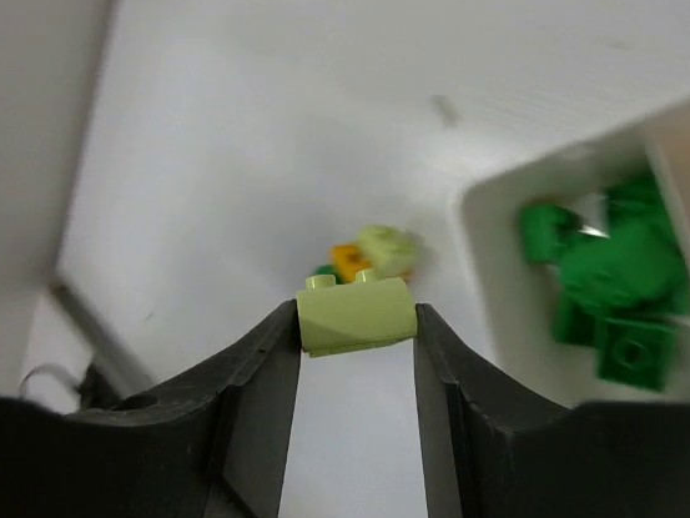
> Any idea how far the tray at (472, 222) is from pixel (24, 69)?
Roughly 671 mm in a straight line.
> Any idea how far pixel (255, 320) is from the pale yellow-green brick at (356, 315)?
Roughly 349 mm in a straight line.
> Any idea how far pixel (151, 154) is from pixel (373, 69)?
Roughly 320 mm in a straight line.
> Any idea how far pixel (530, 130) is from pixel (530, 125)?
Roughly 3 mm in a straight line.
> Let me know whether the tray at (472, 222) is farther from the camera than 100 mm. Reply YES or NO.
YES
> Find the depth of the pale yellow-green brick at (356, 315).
Looks like 131 mm.
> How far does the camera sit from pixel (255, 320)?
Pixel (255, 320) sits about 466 mm away.
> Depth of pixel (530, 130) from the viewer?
Its depth is about 304 mm.
